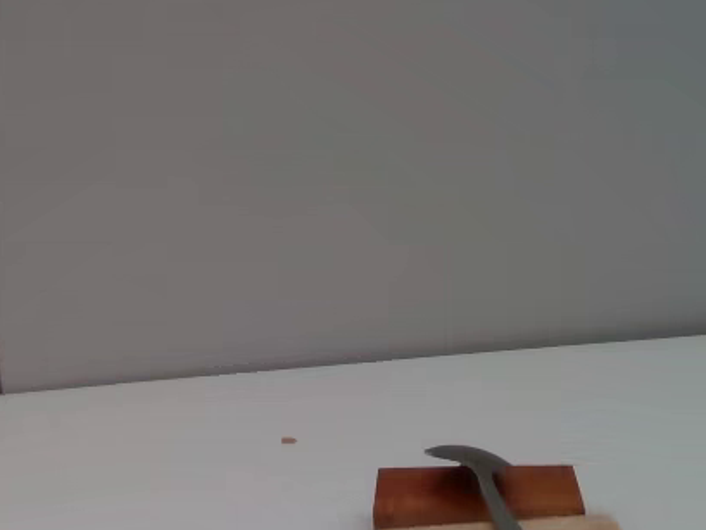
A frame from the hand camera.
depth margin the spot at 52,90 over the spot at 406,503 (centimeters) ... 14.4
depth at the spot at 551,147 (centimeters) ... 47.6
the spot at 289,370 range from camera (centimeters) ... 49.1
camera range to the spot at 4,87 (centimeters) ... 45.3
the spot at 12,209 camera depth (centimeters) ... 46.7
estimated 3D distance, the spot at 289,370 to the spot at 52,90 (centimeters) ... 16.5
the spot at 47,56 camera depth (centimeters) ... 45.1
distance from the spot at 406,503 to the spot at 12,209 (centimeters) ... 24.8
